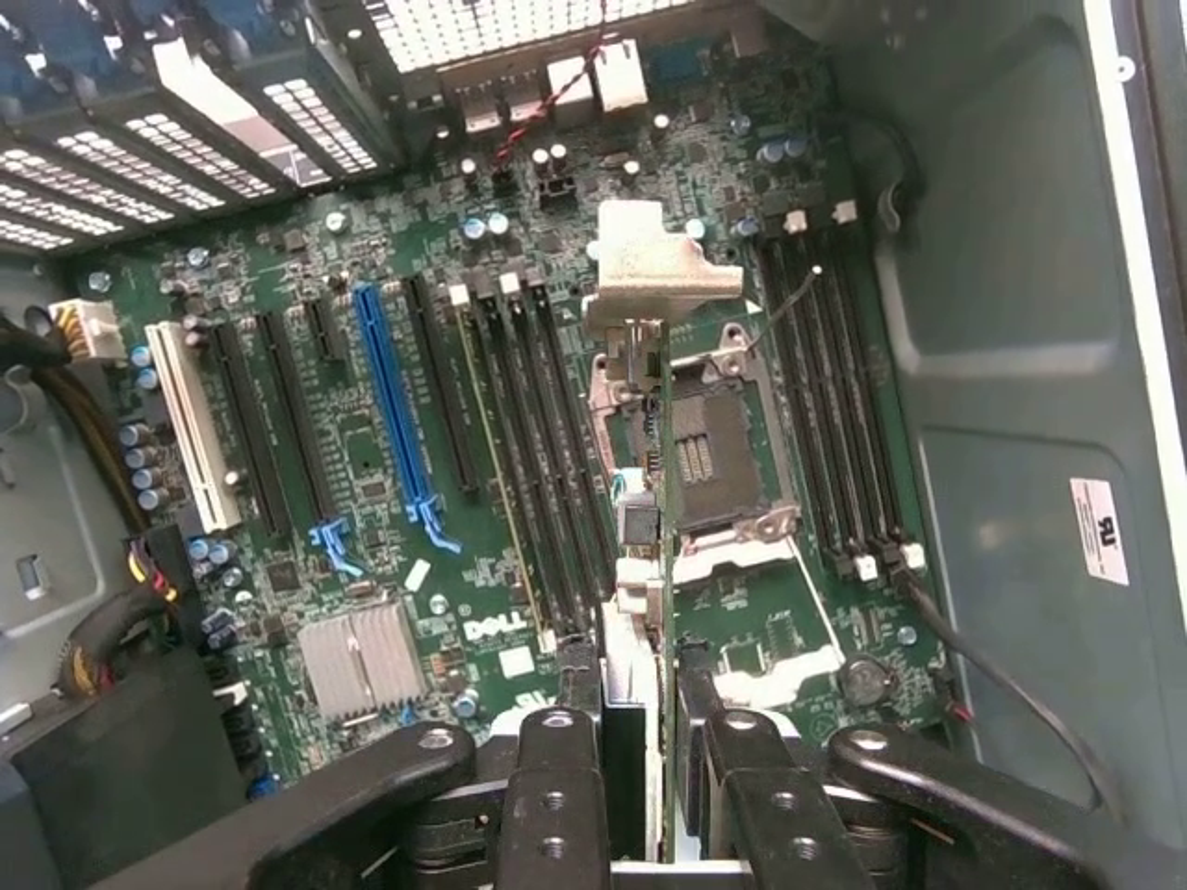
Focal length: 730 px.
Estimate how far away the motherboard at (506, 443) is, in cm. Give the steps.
Physical span ≈ 32.0 cm
Opposite edges: (150, 514), (891, 367)
Apparent span = sqrt((891 - 150)^2 + (514 - 367)^2) = 755 px
Distance = focal length * physical span / apparent span = 730 * 32.0 / 755 = 30.9 cm
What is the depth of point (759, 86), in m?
0.30
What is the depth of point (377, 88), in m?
0.25
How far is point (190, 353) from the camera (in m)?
0.29
